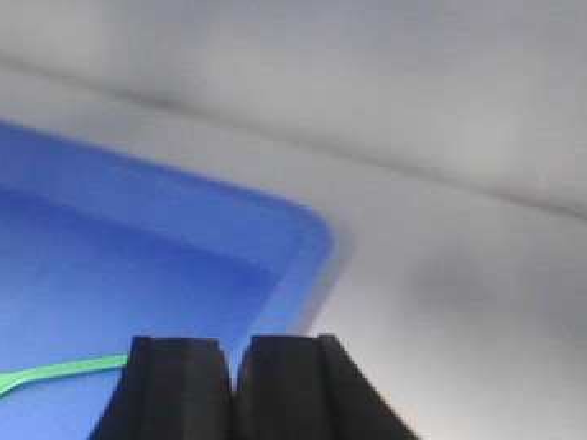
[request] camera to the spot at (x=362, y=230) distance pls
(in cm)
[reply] 46.7
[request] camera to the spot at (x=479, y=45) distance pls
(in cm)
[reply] 49.4
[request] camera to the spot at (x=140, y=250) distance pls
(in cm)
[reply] 41.8
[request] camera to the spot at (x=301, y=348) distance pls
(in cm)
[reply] 11.5
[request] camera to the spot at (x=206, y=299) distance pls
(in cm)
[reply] 38.9
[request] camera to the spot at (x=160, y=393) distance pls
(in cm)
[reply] 10.2
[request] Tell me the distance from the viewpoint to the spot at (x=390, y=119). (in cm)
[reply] 53.7
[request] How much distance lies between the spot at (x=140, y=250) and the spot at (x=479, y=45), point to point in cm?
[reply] 23.9
